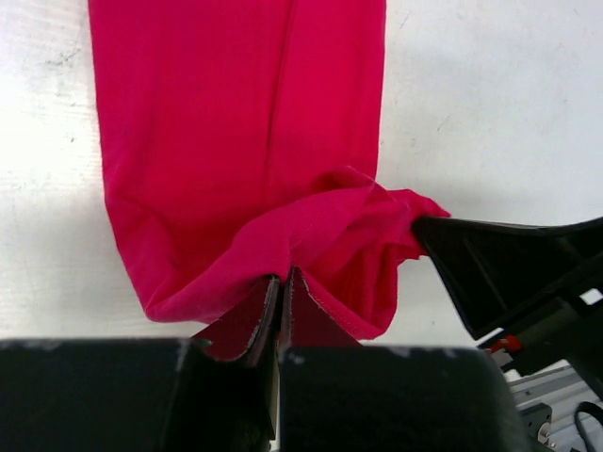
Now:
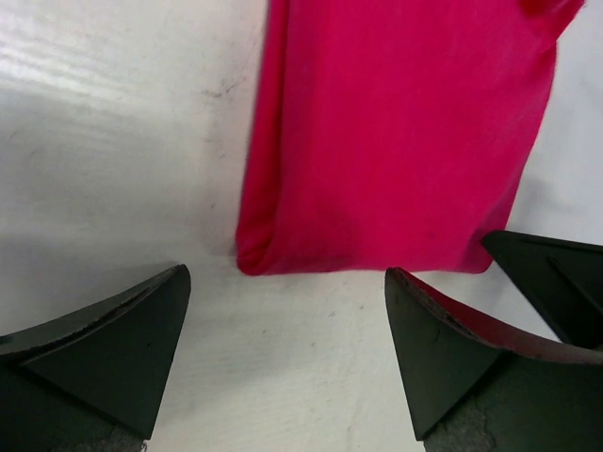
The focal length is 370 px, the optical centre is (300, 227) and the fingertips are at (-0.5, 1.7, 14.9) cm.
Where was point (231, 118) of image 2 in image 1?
[74, 78]
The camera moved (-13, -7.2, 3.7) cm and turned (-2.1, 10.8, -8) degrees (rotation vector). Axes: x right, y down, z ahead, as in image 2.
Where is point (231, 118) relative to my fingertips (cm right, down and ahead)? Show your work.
In image 1: (74, 78)
Lens distortion: small
Without the rotation = (74, 78) rotated by (2.1, -10.8, 8) degrees = (-11, -2)
Disparity in x = -11 − 231 = -242 px
Pixels from centre = -11 − 300 = -311 px
Depth = (focal length × move right − pixels from centre × move ahead) ÷ disparity = (370 × (-13) − (-311) × 3.7) ÷ (-242) = (-4810 − (-1150.7)) ÷ (-242) = -3659.3 ÷ (-242) = 15.1 cm
Right of the camera = (x − centre x) × depth ÷ focal length = (231 − 300) × 15.1 ÷ 370 = -2.8 cm
Down from the camera = (y − centre y) × depth ÷ focal length = (118 − 227) × 15.1 ÷ 370 = -4.4 cm
From the fingertips = (right, down, depth) − fingertips = (-2.8, -4.4, 15.1) − (-0.5, 1.7, 14.9) = (-2.3, -6.1, 0.2) cm
Between the fingers? no
